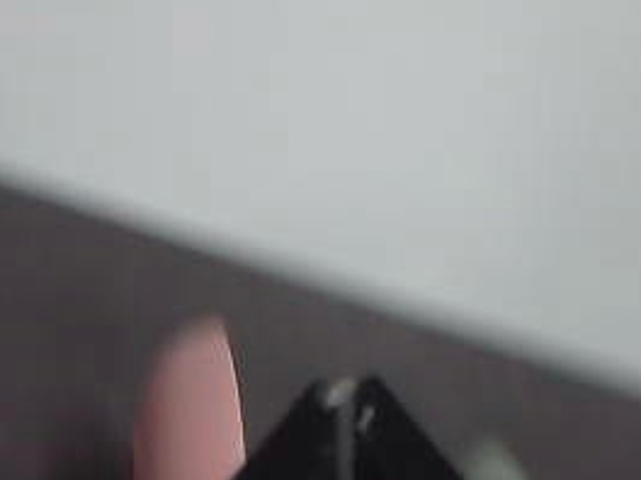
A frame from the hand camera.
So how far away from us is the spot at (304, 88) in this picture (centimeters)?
78.0 cm

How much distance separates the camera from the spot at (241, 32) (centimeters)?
75.1 cm

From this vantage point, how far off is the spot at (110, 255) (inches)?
30.0 in

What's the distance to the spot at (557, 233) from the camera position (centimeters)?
87.8 cm

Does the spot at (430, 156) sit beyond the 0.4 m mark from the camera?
yep

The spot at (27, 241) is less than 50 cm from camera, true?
nope

